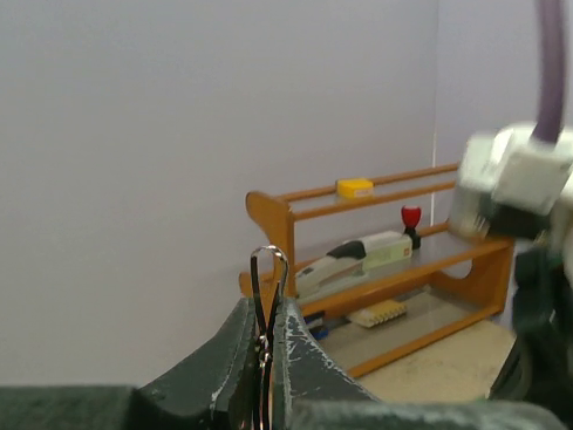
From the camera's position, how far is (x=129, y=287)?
677mm

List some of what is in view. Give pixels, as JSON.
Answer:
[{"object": "keyring", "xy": [270, 253]}]

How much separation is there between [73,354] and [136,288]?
0.416 feet

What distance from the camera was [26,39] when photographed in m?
0.555

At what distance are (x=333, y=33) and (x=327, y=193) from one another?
0.939 feet

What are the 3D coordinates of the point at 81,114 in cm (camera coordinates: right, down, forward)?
(-26.8, -13.1, 60.2)

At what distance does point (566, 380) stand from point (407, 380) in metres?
0.557

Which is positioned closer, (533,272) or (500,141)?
(500,141)

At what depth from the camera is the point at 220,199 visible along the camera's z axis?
28.57 inches

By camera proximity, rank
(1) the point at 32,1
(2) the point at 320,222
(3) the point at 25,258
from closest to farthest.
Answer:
(1) the point at 32,1 → (3) the point at 25,258 → (2) the point at 320,222

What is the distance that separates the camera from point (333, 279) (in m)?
0.672

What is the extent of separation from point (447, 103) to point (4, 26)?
747 mm

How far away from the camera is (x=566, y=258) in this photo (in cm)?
15.3

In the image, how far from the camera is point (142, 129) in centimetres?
64.4

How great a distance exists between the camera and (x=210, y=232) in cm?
72.8

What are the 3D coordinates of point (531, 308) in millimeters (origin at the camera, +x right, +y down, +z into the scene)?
(97, 37, 176)

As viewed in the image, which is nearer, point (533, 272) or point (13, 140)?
point (533, 272)

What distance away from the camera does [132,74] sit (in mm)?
624
